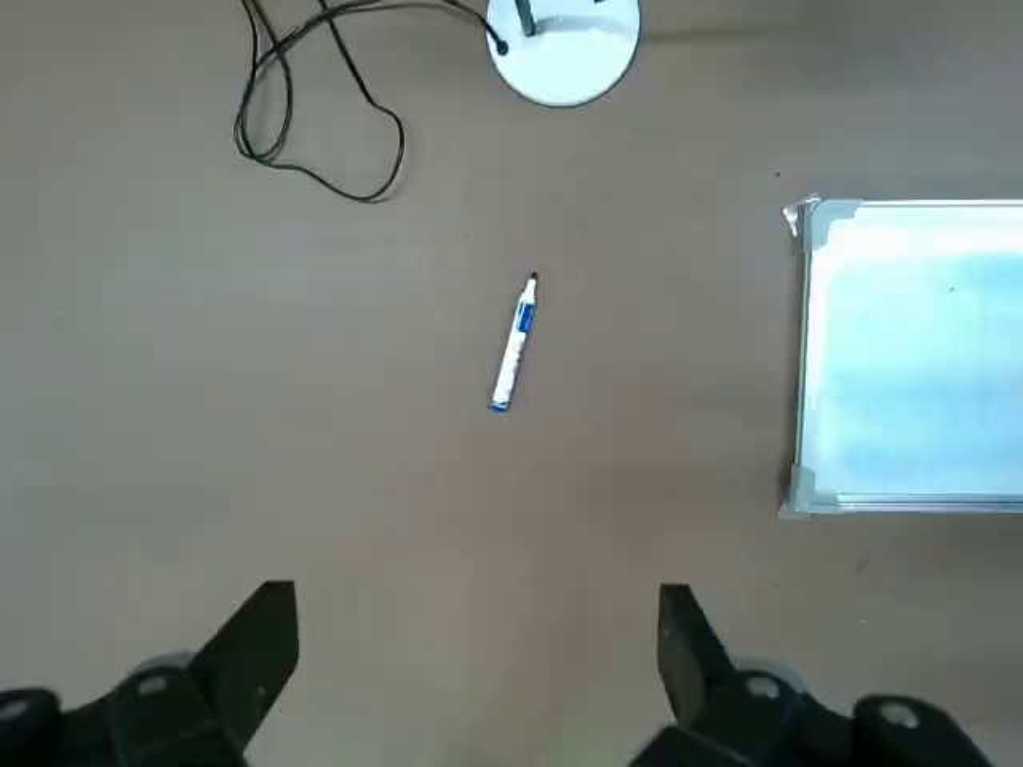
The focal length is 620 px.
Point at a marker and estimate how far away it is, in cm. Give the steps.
Pixel: (528, 302)
Edge pixels: (498, 409), (535, 273)
Size in pixels = √((535 - 498)² + (409 - 273)²) = 141 px
True size ≈ 13.4 cm
Depth = focal length × true size / size in pixels = 620 × 13.4 / 141 = 58.9 cm
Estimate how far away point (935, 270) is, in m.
0.572
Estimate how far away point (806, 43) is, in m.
0.561
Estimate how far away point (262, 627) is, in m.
0.122
